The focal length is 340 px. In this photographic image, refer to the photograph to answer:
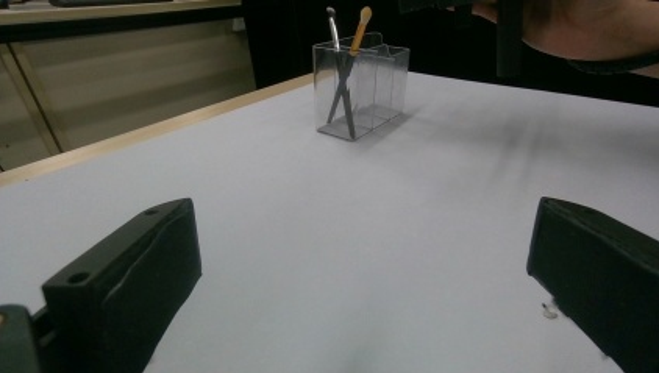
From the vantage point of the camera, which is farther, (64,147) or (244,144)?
(64,147)

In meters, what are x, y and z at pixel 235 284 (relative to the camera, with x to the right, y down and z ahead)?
(-0.060, 0.063, 0.216)

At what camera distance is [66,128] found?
1.287 meters

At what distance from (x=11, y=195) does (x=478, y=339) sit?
39.4 cm

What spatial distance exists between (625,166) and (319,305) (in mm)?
351

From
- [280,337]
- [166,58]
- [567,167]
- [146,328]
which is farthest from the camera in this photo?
[166,58]

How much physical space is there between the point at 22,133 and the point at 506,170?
151.3 cm

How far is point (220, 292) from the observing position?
0.210 metres

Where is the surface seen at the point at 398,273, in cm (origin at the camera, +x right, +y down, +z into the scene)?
(4.6, 5.7, 22.2)

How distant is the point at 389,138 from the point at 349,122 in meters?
0.054

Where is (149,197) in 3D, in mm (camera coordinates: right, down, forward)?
(-161, 10, 301)

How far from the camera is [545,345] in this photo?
178 millimetres

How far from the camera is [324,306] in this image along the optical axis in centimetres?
20.0

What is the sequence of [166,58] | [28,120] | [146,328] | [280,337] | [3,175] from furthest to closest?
[166,58]
[28,120]
[3,175]
[280,337]
[146,328]

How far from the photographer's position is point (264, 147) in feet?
1.267

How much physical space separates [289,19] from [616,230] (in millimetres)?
1400

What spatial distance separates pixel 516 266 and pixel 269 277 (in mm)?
165

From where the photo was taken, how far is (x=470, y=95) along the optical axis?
1.753ft

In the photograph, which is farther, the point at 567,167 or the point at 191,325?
the point at 567,167

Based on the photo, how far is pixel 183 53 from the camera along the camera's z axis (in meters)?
1.598

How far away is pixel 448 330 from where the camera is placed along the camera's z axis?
0.187m

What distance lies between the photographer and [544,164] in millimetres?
346

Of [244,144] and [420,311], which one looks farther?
[244,144]
